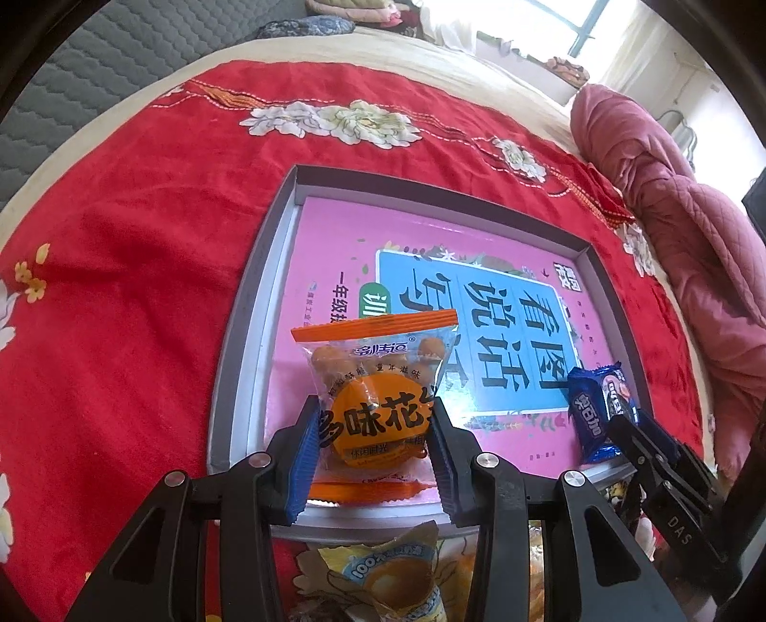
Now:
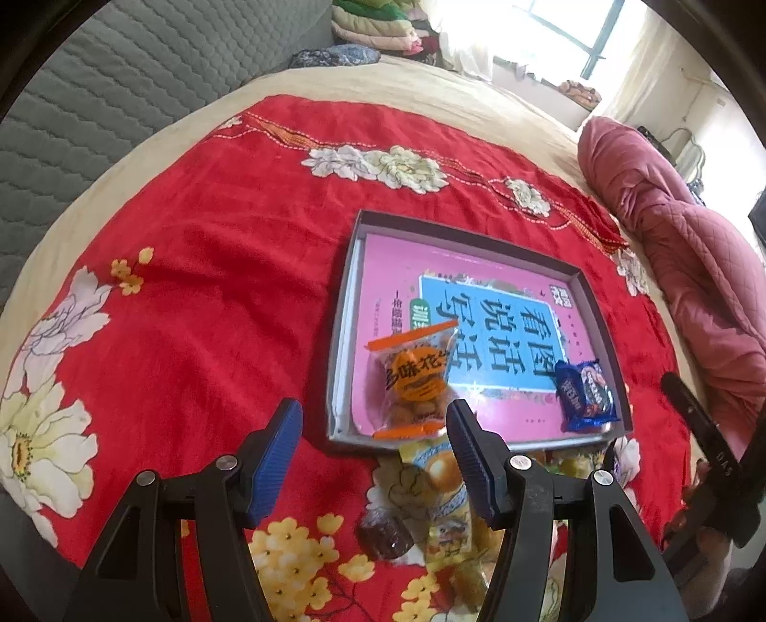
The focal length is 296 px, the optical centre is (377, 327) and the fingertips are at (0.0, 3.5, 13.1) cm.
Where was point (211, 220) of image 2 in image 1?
[115, 200]
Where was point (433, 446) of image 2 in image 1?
[377, 552]
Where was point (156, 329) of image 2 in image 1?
[49, 346]
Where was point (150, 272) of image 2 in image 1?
[49, 272]
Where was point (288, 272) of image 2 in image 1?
[185, 256]
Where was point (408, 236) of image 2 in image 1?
[364, 198]
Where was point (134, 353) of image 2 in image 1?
[30, 377]
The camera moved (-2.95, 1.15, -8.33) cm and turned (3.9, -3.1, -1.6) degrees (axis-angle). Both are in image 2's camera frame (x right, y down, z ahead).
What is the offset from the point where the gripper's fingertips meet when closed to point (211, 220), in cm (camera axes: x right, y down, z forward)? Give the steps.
Match in image 1: (115, 200)
Lens distortion: too large to triangulate
Estimated depth ≈ 24.8 cm
Right of the camera ≈ -16.6 cm
Down from the camera ≈ -10.7 cm
From the fingertips = (right, down, depth) - fingertips = (-16.6, -10.7, 24.8) - (0.0, 3.5, 13.1) = (-16.6, -14.2, 11.7) cm
Would closing now pinch that exact spot? no
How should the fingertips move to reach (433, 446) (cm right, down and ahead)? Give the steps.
Match in image 1: (377, 552)
Lens distortion: too large to triangulate
Estimated depth ≈ 15.5 cm
Right of the camera ≈ 3.2 cm
Down from the camera ≈ 6.7 cm
From the fingertips = (right, down, depth) - fingertips = (3.2, 6.7, 15.5) - (0.0, 3.5, 13.1) = (3.2, 3.2, 2.4) cm
Would closing now pinch that exact spot? no
